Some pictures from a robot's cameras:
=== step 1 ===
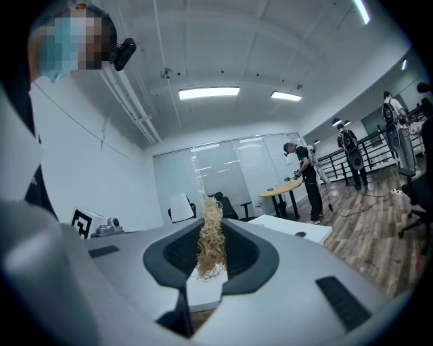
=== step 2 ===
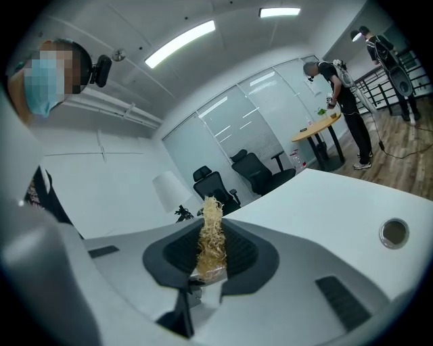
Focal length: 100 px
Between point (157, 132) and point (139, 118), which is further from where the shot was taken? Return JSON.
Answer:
{"value": "point (157, 132)"}
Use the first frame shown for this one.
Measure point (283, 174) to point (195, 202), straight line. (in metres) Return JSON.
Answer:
{"value_m": 2.6}
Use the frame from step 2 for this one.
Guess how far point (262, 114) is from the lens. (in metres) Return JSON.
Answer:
{"value_m": 1.8}
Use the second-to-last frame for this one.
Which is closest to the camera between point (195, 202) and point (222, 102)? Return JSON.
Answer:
{"value": "point (195, 202)"}
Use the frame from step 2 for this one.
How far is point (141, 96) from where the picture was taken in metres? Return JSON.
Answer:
{"value_m": 1.7}
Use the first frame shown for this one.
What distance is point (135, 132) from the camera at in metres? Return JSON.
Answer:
{"value_m": 2.1}
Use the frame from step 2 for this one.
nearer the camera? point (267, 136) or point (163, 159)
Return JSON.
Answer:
{"value": "point (267, 136)"}
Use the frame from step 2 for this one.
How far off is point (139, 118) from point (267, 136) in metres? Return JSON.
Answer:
{"value_m": 2.6}
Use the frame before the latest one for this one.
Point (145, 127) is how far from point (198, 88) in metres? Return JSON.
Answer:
{"value_m": 1.4}
